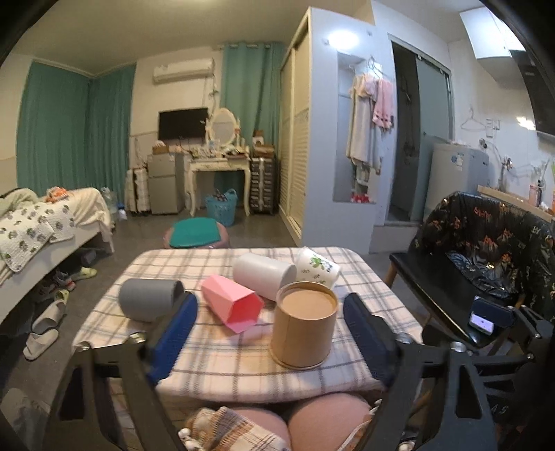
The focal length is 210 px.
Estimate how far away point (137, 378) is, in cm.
4.8
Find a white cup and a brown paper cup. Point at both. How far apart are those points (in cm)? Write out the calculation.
White cup: pixel (313, 268), depth ≈ 38.2 cm
Brown paper cup: pixel (301, 342), depth ≈ 22.0 cm
Offset across the image ≈ 7.5 cm
Depth offset = 38.2 - 22.0 = 16.2 cm
Total distance = √(offset across the image² + depth offset²) = √(7.5² + 16.2²) = 17.9 cm
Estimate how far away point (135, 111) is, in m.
2.33
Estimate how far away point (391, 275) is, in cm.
68.4
